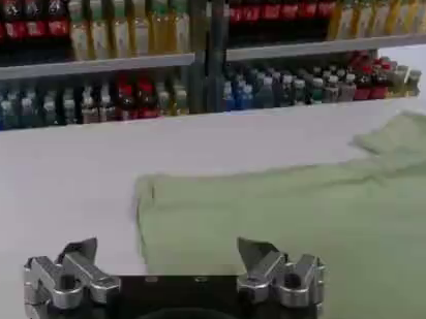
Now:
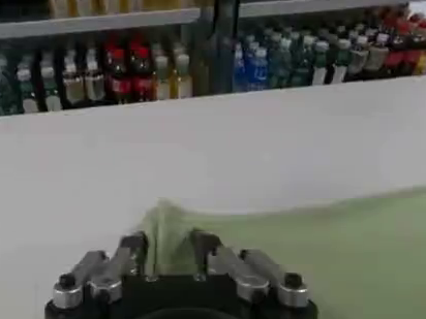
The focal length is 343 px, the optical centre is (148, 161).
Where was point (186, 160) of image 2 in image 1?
[170, 148]
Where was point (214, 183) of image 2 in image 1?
[186, 159]
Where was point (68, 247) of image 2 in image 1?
[100, 187]
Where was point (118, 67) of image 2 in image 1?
[127, 100]
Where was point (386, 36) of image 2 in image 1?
[353, 76]
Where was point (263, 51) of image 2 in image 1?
[249, 87]
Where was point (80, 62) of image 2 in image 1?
[95, 96]
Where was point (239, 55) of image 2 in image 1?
[228, 90]
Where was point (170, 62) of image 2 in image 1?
[170, 96]
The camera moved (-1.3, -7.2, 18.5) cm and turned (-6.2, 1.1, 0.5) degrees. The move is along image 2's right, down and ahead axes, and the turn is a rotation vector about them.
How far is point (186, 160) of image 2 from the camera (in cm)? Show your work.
In image 1: (170, 148)
Lens distortion: small
Corrected for the turn = (170, 148) rotated by (6.2, -1.1, -0.5) degrees = (163, 110)
Disparity in y = 110 - 160 = -50 px
Pixels from centre = 110 - 161 = -51 px
Depth = (focal length × move down - pixels from centre × move ahead) / disparity = (343 × (-7.2) - (-51) × 18.5) / (-50) = (-2469.6 - (-943.5)) / (-50) = -1526.1 / (-50) = 30.5 cm
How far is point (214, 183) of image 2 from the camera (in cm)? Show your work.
In image 1: (186, 159)
Lens distortion: small
Corrected for the turn = (186, 159) rotated by (6.2, -1.1, -0.5) degrees = (179, 121)
Disparity in y = 121 - 183 = -62 px
Pixels from centre = 121 - 161 = -40 px
Depth = (focal length × move down - pixels from centre × move ahead) / disparity = (343 × (-7.2) - (-40) × 18.5) / (-62) = (-2469.6 - (-740)) / (-62) = -1729.6 / (-62) = 27.9 cm
